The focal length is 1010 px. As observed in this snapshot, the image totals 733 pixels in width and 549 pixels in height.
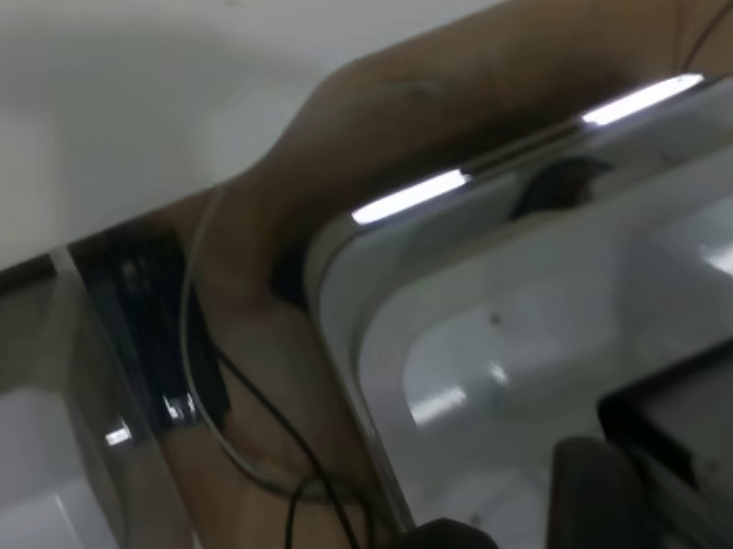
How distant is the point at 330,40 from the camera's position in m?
0.393

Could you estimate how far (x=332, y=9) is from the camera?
0.390 metres

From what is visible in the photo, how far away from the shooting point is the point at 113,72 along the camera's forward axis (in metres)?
0.378

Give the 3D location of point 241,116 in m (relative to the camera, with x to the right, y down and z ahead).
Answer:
(-0.048, -0.061, 0.393)

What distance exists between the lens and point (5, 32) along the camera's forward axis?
367mm

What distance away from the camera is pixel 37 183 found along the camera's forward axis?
0.382 meters

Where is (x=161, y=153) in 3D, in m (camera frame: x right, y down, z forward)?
(-0.078, -0.046, 0.389)

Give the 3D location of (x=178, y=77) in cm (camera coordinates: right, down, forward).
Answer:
(-7.1, -7.4, 38.4)

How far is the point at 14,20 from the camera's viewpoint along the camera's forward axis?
36.7 centimetres

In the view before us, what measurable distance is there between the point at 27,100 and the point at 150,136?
4.5cm

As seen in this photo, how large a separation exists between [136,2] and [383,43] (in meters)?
0.094

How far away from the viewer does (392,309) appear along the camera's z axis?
424 millimetres

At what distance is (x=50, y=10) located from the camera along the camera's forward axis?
36.9 centimetres

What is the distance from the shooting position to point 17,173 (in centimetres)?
37.9
